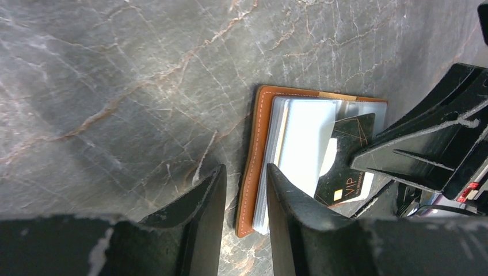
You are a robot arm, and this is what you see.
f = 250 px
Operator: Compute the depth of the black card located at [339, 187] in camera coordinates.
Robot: 21.7 cm, roughly.
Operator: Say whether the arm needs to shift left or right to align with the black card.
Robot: The answer is right.
